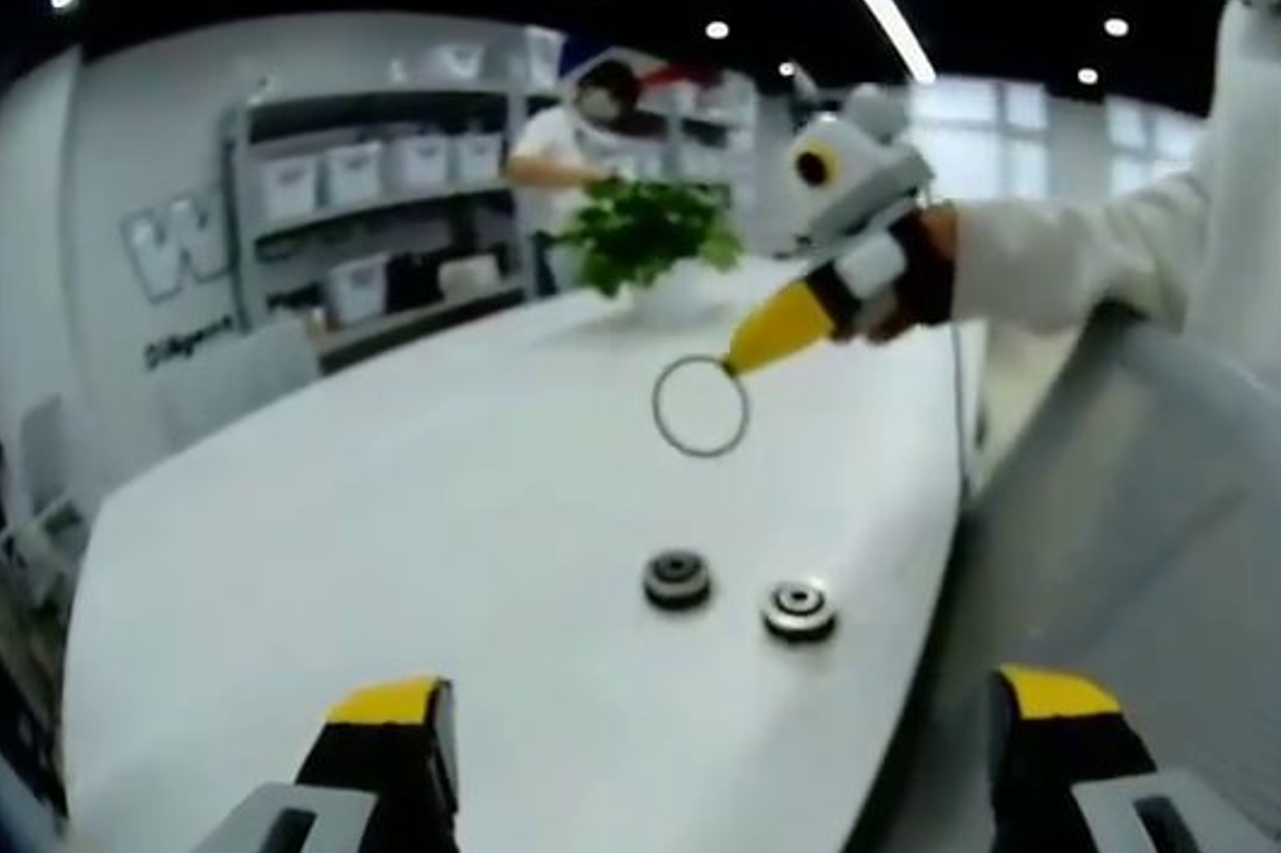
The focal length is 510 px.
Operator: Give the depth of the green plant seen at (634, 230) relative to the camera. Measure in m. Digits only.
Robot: 0.872
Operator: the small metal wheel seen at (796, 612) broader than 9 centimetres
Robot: No
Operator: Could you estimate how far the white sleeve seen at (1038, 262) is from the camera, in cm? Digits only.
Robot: 24.5
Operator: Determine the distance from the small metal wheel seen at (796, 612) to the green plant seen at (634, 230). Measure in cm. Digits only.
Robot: 79.4
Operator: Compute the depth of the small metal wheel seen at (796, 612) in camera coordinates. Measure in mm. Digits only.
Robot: 270
